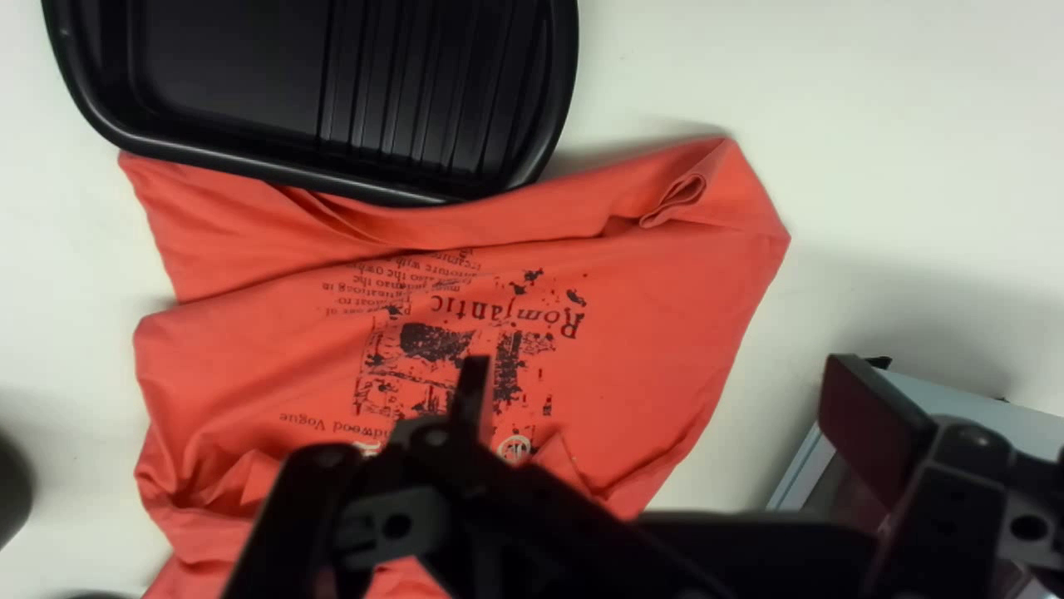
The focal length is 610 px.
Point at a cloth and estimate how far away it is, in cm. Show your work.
Pixel: (593, 275)
Opposite edges: (138, 377), (737, 347)
Apparent size = sqrt((737 - 138)^2 + (377 - 347)^2) = 600 px
Real size ≈ 39.1 cm
Distance = focal length * real size / apparent size = 610 * 39.1 / 600 = 39.8 cm
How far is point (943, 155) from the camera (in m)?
0.381
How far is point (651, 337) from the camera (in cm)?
41.5
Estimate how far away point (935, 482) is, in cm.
9.5
